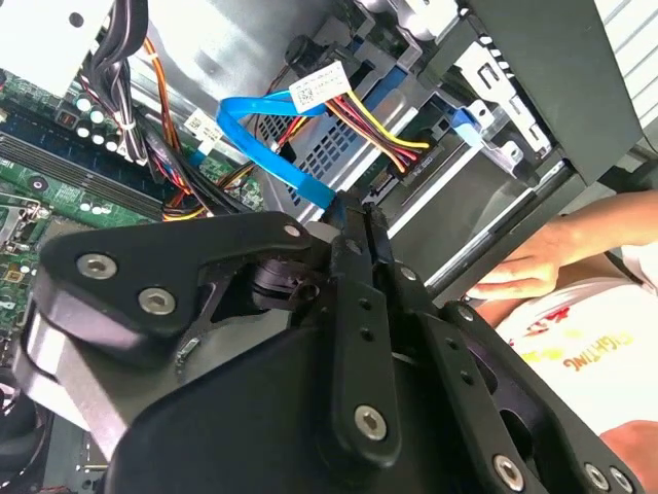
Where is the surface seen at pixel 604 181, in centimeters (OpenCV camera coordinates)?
(55.3, -12.7, 80.6)

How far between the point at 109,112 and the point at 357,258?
0.17 metres

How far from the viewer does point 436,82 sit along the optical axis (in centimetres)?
15.1

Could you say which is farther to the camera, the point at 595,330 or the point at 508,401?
the point at 595,330

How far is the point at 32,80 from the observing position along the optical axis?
0.384 ft

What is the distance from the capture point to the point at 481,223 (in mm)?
228

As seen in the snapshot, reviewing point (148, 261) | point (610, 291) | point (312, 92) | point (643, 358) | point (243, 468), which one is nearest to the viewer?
point (243, 468)

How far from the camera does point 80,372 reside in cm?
6.7

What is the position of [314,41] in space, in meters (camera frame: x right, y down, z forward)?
(-0.009, -0.141, 0.282)

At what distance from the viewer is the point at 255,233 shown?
0.331ft

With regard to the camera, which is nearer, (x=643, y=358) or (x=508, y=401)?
(x=508, y=401)

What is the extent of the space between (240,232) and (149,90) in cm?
22.5

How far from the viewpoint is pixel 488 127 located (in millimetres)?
194

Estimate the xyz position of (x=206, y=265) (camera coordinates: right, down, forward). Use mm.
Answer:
(-25, 4, 85)

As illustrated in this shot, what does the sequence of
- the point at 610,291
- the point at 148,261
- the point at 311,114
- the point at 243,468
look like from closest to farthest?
the point at 243,468
the point at 148,261
the point at 311,114
the point at 610,291

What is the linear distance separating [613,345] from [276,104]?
660 mm

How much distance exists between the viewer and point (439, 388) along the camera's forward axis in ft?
0.26

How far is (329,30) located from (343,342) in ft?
0.84

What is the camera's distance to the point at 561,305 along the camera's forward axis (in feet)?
2.21

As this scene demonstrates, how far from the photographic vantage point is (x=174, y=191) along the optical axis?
0.28m

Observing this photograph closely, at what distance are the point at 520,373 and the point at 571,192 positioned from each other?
0.16m

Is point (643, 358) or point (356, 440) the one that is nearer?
point (356, 440)

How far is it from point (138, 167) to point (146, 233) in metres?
0.23
